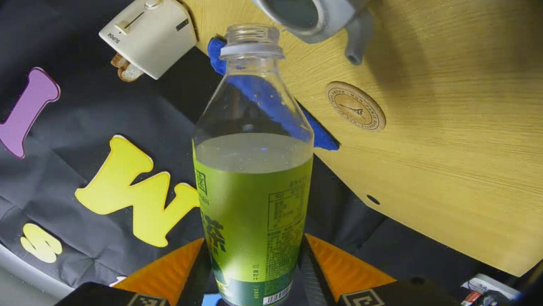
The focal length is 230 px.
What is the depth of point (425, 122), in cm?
20.7
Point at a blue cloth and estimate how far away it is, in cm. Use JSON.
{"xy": [252, 85], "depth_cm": 9.7}
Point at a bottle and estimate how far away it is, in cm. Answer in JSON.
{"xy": [252, 131], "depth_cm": 9.2}
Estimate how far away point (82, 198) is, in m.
0.558
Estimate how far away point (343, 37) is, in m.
0.199
